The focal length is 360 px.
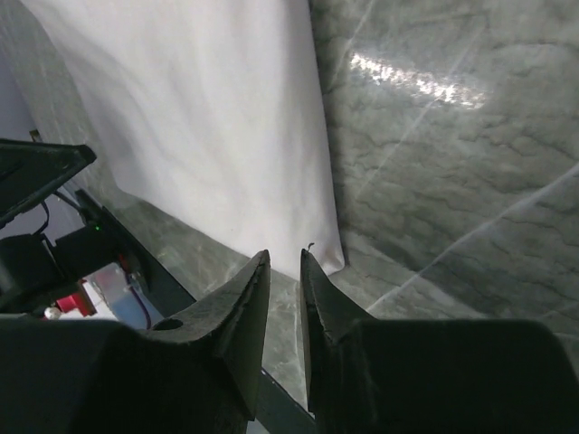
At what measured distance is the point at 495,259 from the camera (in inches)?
4.64

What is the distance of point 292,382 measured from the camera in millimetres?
291

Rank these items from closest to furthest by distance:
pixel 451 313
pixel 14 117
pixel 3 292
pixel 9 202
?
1. pixel 451 313
2. pixel 9 202
3. pixel 3 292
4. pixel 14 117

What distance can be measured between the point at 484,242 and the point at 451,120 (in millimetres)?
42

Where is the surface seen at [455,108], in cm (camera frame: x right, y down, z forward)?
(4.7, -3.2, 10.5)

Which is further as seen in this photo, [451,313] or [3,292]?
[3,292]

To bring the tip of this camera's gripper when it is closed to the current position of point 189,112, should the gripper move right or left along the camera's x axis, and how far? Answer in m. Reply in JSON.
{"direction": "left", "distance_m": 0.050}

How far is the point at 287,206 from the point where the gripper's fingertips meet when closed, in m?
0.026

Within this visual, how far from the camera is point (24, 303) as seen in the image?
409mm

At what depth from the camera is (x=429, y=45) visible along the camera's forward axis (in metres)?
0.102

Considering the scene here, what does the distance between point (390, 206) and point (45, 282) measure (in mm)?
442

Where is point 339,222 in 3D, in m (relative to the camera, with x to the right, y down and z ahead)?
(0.020, 0.004, 0.164)

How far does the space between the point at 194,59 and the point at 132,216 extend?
30.2cm

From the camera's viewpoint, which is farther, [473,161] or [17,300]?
[17,300]

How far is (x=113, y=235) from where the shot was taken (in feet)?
1.565

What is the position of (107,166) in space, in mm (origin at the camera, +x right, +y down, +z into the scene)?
(-210, -54, 392)

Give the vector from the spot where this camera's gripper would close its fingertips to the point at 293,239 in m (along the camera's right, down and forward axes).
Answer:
(0.004, -0.007, 0.025)

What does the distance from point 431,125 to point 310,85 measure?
46 mm

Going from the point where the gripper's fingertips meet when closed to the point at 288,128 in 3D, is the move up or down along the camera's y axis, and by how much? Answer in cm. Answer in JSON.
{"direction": "up", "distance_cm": 5.2}

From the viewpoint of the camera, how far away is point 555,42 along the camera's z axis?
8.3 cm

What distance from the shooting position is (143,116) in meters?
0.226

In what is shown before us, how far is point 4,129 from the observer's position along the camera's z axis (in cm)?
59.2

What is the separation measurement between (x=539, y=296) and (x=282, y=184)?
0.337ft

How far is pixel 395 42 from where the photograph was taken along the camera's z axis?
109 mm

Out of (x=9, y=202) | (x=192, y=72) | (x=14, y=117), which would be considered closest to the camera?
(x=192, y=72)

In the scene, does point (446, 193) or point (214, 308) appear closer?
point (214, 308)

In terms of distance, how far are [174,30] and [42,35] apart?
0.286m
